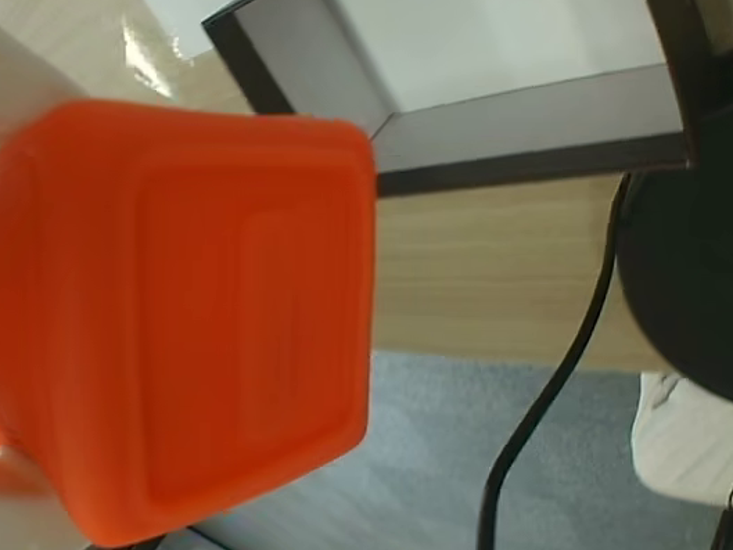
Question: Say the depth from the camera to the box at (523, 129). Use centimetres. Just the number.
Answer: 21.4

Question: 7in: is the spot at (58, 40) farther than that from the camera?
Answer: Yes.

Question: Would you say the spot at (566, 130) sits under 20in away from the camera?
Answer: Yes.

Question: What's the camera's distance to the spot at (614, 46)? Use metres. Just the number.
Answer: 0.198

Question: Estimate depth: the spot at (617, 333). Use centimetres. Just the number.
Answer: 28.9

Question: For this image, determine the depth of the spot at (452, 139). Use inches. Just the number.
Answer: 9.2

